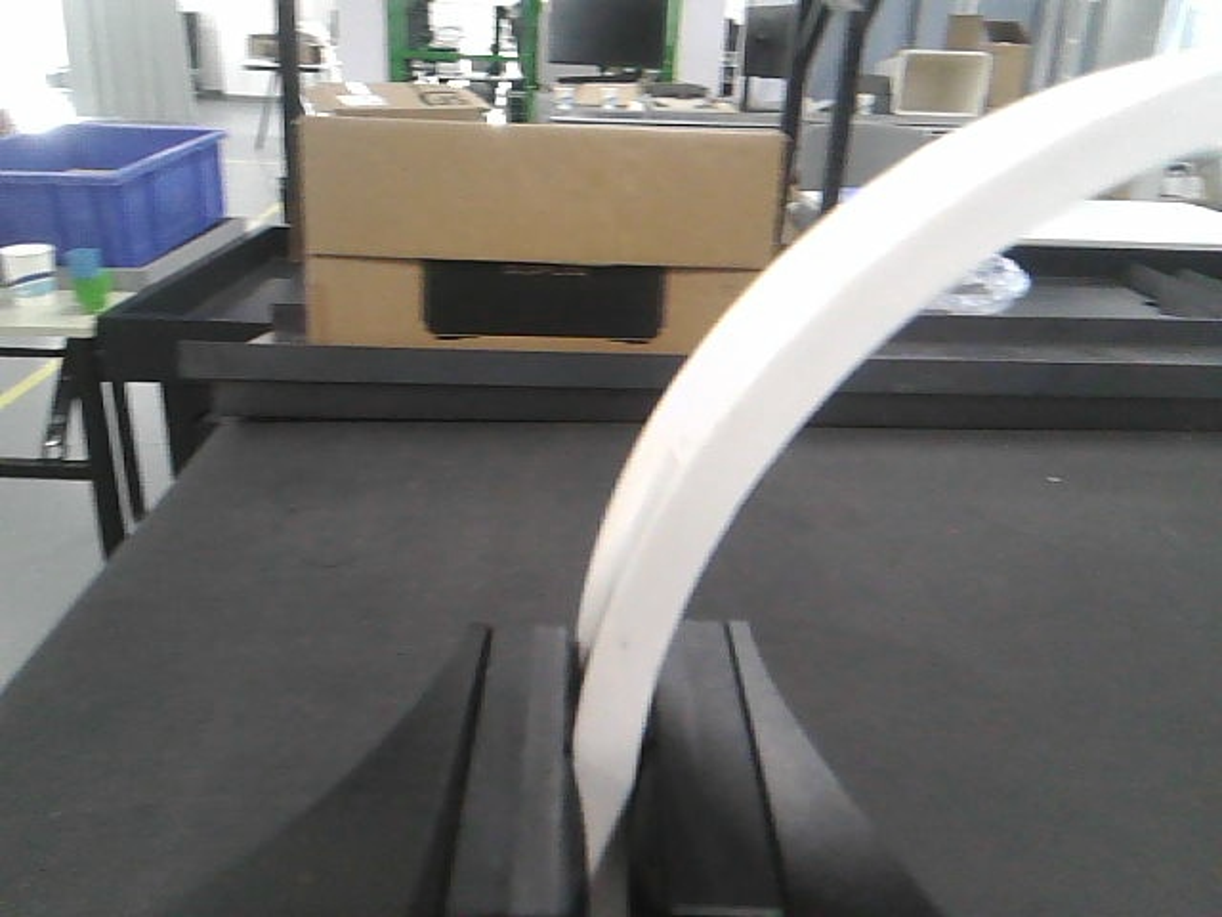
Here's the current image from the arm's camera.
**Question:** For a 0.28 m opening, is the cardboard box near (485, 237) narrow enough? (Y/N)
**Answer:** Y.

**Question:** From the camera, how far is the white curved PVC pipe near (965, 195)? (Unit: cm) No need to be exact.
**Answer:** Roughly 8 cm from the viewpoint.

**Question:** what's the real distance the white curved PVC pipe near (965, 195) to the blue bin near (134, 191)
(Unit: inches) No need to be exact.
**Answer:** 64 in or so.

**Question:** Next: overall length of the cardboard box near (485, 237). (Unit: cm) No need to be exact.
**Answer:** 45 cm, roughly.

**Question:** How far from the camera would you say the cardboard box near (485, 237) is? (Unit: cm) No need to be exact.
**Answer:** The camera is 92 cm from the cardboard box near (485, 237).

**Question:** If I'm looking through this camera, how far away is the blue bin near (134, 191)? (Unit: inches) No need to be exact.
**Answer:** Estimated at 59 in.

